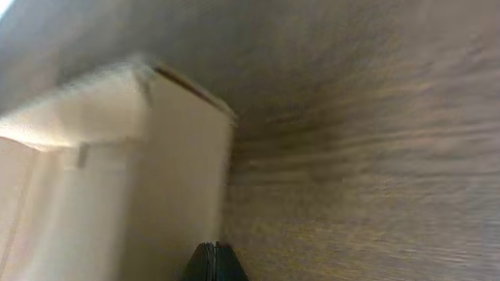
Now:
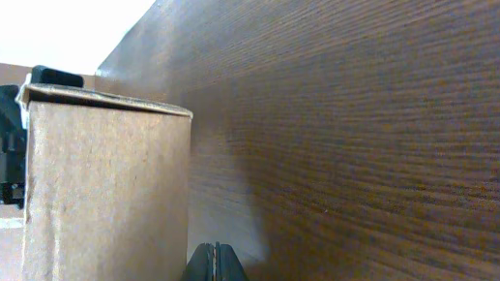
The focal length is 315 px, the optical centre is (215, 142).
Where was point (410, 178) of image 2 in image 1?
[267, 109]
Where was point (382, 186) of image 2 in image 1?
[249, 123]
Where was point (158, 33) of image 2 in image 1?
[19, 40]
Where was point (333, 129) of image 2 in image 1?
[204, 88]
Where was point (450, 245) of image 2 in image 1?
[301, 150]
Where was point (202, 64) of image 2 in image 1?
[75, 61]
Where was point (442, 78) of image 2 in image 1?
[271, 25]
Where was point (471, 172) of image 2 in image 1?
[303, 91]
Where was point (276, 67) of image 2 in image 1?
[146, 47]
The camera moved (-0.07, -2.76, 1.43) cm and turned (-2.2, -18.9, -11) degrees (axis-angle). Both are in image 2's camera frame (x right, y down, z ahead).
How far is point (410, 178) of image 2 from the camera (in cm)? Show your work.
In image 1: (267, 109)
Lens distortion: small
Without the rotation = (267, 109) rotated by (2.2, 18.9, 11) degrees = (392, 115)
Shift in y = 115 − 178 = -63 px
Pixels from centre = 115 − 142 = -27 px
Depth = (focal length × move down − pixels from centre × move ahead) / shift = (315 × (-2.76) − (-27) × 1.43) / (-63) = (-869.4 − (-38.61)) / (-63) = -830.79 / (-63) = 13.2 cm
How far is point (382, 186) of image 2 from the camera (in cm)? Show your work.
In image 1: (249, 123)
Lens distortion: small
Without the rotation = (249, 123) rotated by (2.2, 18.9, 11) degrees = (367, 127)
Shift in y = 127 − 186 = -59 px
Pixels from centre = 127 − 142 = -15 px
Depth = (focal length × move down − pixels from centre × move ahead) / shift = (315 × (-2.76) − (-15) × 1.43) / (-59) = (-869.4 − (-21.45)) / (-59) = -847.95 / (-59) = 14.4 cm
